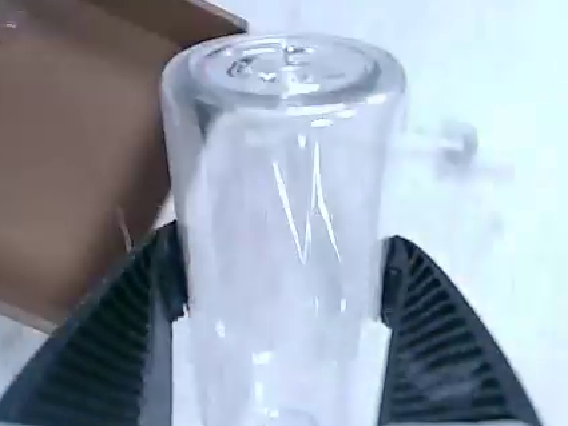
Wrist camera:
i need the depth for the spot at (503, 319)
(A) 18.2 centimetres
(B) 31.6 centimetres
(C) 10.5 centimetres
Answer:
(B)
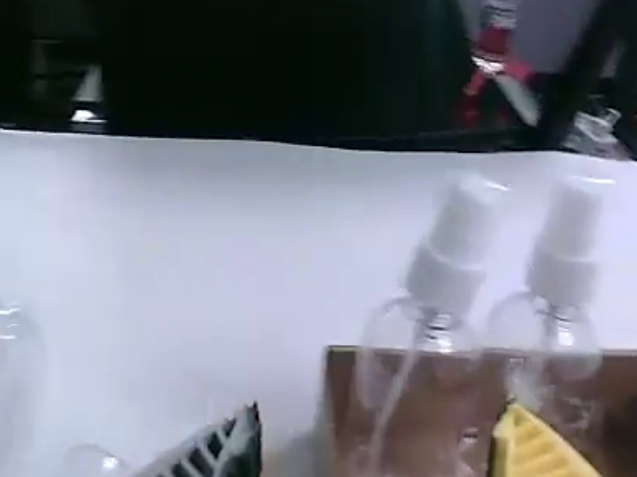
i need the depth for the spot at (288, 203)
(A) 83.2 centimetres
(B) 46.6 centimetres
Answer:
(B)
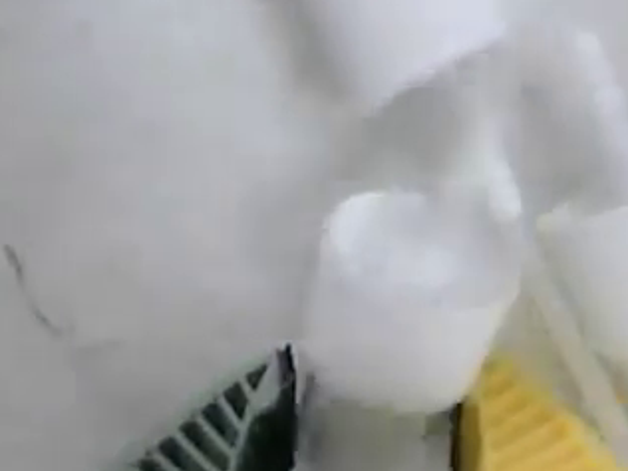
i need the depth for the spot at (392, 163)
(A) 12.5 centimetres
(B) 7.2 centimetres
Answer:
(A)
